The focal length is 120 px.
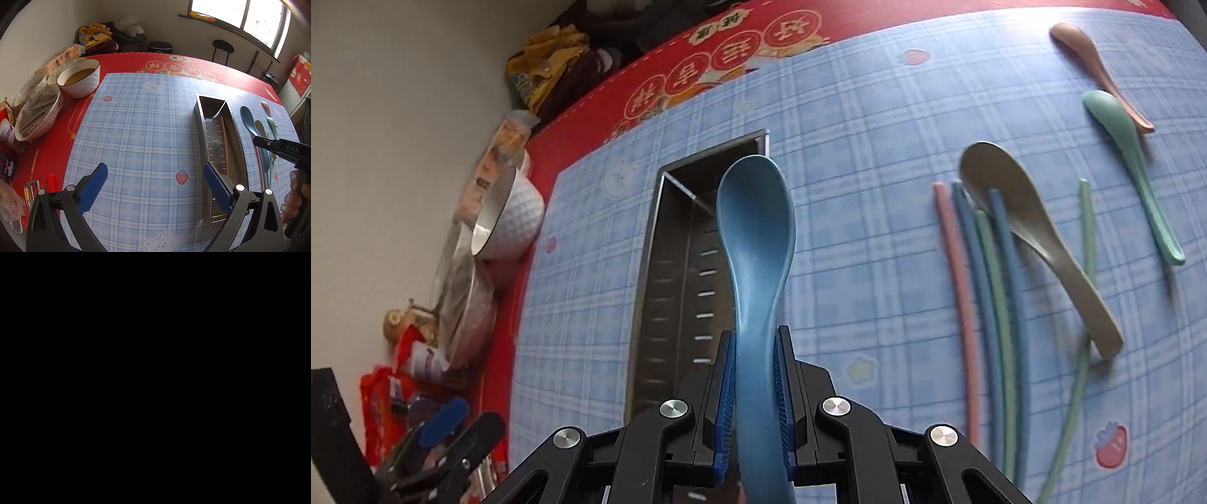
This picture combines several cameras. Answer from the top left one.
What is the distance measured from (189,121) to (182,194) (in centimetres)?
16.6

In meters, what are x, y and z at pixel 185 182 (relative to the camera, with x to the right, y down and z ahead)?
(0.058, 0.101, 0.201)

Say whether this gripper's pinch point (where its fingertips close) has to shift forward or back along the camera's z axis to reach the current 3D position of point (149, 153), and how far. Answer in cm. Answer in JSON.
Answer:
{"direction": "forward", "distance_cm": 10.0}

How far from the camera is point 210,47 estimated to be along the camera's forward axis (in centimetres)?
94.5

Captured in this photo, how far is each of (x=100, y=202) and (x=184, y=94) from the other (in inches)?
13.29

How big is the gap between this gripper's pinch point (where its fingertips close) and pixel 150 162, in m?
0.095

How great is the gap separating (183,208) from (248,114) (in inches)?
9.19

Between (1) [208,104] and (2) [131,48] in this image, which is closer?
(1) [208,104]

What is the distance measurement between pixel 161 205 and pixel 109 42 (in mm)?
836

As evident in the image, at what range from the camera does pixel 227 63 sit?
1059 millimetres

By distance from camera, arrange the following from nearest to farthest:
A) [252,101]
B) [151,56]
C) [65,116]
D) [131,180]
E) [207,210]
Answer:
[207,210] < [131,180] < [65,116] < [252,101] < [151,56]

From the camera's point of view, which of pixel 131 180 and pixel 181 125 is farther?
pixel 181 125

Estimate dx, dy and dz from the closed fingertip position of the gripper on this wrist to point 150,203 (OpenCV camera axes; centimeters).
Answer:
(-0.6, 9.5, 4.9)

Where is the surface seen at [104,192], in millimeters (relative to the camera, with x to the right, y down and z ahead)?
(-91, 117, 182)

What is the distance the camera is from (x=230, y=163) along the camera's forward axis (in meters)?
0.219

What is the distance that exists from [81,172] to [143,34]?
1138 mm

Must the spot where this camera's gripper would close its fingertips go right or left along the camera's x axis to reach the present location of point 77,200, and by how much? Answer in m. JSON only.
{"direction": "left", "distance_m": 0.051}

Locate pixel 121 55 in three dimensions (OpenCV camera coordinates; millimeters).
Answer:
(-154, -344, 467)

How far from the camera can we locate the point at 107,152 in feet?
0.741

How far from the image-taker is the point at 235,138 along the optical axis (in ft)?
0.728

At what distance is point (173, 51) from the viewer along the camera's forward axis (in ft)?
3.405

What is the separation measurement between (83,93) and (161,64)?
0.984 ft

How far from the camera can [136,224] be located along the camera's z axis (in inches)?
6.12

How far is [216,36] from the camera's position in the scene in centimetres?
82.4

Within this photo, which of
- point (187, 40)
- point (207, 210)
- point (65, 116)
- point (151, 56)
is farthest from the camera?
point (187, 40)

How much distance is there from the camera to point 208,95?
1.106 feet

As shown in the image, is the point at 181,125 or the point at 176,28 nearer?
the point at 181,125
